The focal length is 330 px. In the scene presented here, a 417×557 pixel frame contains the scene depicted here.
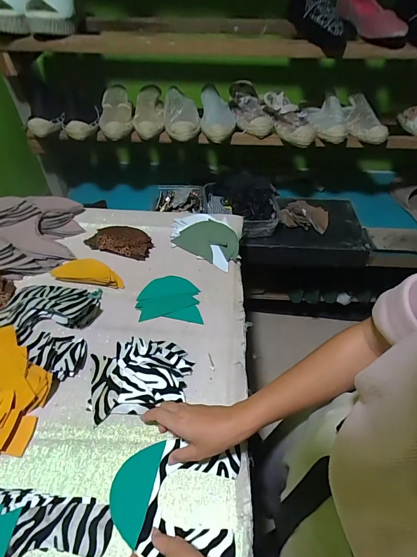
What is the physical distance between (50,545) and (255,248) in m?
0.73

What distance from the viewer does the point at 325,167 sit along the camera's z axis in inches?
46.71

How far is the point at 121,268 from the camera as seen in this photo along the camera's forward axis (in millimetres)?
679

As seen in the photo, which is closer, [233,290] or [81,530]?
[81,530]

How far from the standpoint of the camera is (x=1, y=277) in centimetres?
62.0

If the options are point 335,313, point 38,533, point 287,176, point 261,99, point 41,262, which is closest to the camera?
point 38,533

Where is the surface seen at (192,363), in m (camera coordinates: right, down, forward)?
(-0.027, 0.141, 0.539)

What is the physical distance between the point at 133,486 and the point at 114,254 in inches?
16.93

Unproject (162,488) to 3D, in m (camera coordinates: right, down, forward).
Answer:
(-0.060, 0.275, 0.429)

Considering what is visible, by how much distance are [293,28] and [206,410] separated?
0.86m

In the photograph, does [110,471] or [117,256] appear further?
[117,256]

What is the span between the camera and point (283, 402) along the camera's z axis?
1.301 ft

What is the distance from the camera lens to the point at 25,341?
0.52 meters

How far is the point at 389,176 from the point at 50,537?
4.599 ft

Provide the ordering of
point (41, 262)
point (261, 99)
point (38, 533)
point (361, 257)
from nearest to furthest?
point (38, 533) → point (41, 262) → point (261, 99) → point (361, 257)

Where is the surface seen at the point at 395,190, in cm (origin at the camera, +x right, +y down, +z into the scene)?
(61.3, -28.7, 106.7)

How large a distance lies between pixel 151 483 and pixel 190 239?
0.46 meters

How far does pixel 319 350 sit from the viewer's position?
1.322ft

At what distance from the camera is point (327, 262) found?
0.93 m

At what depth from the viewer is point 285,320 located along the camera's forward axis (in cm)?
149.0

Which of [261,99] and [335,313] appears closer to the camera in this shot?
[261,99]

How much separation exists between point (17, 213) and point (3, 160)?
278 mm

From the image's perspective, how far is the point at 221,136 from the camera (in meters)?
0.76
